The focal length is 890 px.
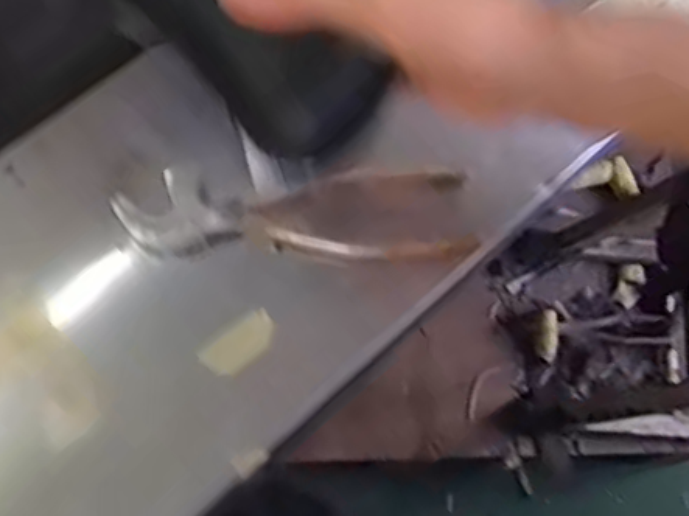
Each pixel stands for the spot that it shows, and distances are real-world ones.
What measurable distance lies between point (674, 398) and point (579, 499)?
0.38 m

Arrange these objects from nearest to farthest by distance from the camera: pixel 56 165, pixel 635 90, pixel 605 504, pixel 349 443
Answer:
pixel 635 90 → pixel 56 165 → pixel 349 443 → pixel 605 504

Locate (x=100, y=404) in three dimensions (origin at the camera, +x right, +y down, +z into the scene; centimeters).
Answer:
(-12.5, 7.5, 46.1)

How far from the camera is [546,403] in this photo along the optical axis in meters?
1.09

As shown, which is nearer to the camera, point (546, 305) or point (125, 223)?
point (125, 223)

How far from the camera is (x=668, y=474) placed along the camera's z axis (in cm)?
126.5

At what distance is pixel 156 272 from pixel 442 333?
0.71 meters

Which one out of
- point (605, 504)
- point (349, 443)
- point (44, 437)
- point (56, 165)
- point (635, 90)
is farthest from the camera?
point (605, 504)

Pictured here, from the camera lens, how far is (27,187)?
498 mm

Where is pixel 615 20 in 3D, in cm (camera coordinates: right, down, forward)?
(11.5, -10.0, 37.7)

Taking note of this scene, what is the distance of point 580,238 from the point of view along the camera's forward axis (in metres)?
1.19

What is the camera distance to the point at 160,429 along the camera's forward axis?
1.515ft

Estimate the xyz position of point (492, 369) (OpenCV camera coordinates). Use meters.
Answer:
(0.186, 0.140, 1.123)

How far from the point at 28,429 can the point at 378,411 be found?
696 mm

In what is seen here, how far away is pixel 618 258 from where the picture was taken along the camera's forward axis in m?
1.19

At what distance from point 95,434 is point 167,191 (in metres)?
0.13

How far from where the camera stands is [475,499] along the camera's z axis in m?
1.24

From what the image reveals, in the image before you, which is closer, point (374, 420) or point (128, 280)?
point (128, 280)

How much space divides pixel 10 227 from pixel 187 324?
0.364 ft

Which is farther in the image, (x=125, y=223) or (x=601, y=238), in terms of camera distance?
(x=601, y=238)

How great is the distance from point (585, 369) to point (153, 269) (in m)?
0.80

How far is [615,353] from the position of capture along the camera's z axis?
1.17m

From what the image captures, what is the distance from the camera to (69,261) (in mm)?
484
